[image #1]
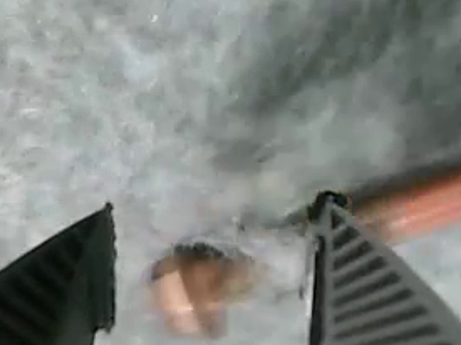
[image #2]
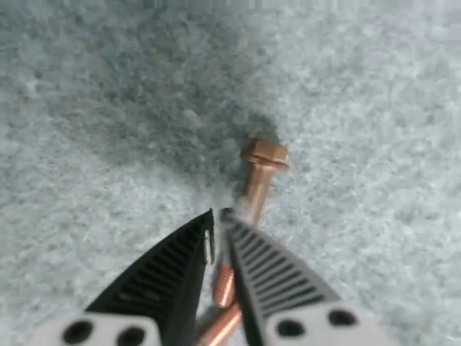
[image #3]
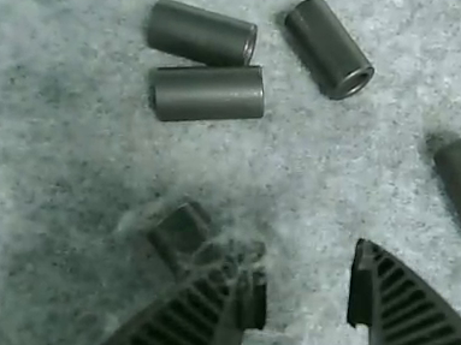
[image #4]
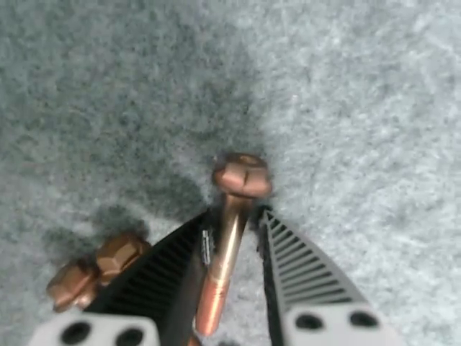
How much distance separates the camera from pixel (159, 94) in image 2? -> 12.9 cm
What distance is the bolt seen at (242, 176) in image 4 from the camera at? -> 10.0 cm
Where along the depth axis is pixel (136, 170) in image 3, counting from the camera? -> 17.9 cm
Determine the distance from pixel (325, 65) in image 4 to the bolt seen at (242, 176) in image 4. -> 4.1 cm
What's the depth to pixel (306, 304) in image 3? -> 16.3 cm
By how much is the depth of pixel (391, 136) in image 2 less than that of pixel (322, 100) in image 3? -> 4.6 cm
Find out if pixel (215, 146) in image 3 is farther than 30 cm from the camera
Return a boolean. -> false
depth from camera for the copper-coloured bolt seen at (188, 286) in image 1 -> 15.4 cm
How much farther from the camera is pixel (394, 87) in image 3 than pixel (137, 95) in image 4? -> 9.4 cm
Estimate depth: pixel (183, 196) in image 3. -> 17.6 cm
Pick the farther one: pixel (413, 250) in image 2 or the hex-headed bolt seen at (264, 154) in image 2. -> pixel (413, 250) in image 2
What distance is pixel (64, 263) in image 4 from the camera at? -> 11.7 cm
